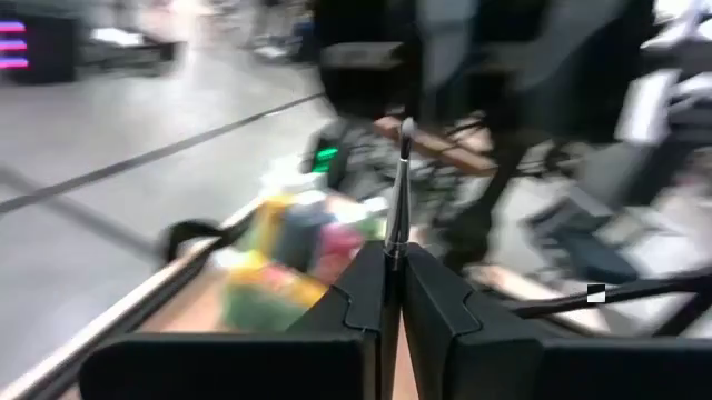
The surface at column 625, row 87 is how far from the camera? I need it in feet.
Approx. 0.4 feet.
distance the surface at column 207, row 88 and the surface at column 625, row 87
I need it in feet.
Approx. 14.2 feet.
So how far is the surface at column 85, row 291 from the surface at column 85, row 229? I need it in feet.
Approx. 1.3 feet.
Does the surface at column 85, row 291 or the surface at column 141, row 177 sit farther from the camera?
The surface at column 141, row 177.
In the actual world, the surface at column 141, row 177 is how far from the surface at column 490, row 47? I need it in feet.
Approx. 7.9 feet.
